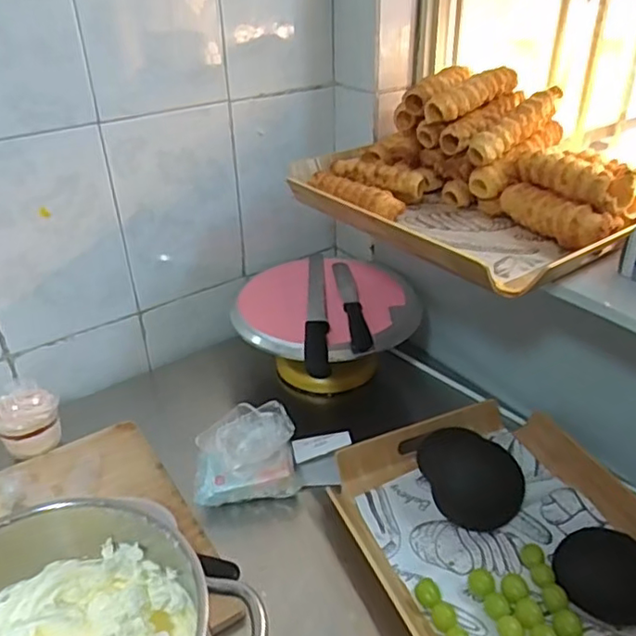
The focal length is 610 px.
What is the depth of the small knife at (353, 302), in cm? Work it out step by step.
Edge pixels: (342, 262), (364, 353)
True span parallel to the image plane ≈ 14.5 cm
Span in the image = √((364 - 342)² + (353 - 262)²) = 94 px
Distance from the camera = focal length · true span / span in the image = 610 · 14.5 / 94 = 94.1 cm
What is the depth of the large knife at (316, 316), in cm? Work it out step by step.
Edge pixels: (313, 255), (318, 379)
True span parallel to the image plane ≈ 18.8 cm
Span in the image = √((318 - 313)² + (379 - 255)²) = 124 px
Distance from the camera = focal length · true span / span in the image = 610 · 18.8 / 124 = 92.5 cm
